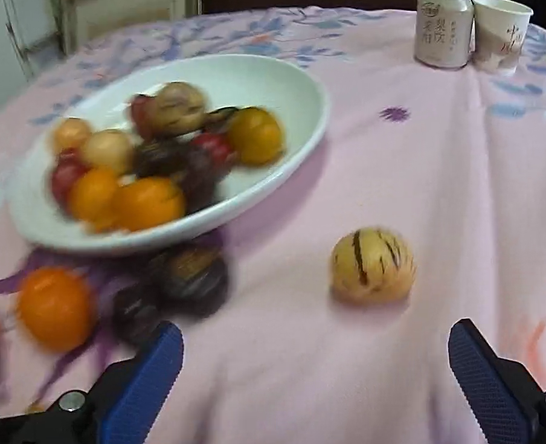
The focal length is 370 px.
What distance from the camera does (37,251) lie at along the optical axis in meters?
0.240

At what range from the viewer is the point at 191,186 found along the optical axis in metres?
0.212

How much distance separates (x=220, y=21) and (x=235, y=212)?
0.481 m

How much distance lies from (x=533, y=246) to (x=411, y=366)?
10.5cm

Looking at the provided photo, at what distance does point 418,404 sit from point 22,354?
8.70 inches

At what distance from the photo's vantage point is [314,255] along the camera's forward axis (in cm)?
20.5

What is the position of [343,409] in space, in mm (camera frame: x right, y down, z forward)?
(29, 80, 142)

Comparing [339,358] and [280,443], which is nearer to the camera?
[280,443]

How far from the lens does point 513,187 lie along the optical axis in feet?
0.698

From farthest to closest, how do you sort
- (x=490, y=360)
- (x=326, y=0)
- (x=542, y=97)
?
(x=326, y=0) → (x=542, y=97) → (x=490, y=360)

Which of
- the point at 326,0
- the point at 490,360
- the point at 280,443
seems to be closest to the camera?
the point at 490,360

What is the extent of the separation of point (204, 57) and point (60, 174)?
20.1cm

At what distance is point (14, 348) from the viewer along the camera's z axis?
18.3cm

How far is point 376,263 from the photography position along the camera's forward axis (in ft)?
0.516

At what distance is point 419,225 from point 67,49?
1579 millimetres

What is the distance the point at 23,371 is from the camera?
172 mm

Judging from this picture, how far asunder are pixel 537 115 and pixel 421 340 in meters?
0.262

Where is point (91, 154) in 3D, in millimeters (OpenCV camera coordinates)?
(-138, -50, 255)

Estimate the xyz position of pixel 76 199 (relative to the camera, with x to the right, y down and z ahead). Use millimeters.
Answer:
(-126, -15, 214)

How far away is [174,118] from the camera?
0.786 ft

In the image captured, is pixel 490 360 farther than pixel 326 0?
No

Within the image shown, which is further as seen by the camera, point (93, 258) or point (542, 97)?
point (542, 97)

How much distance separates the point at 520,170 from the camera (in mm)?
224
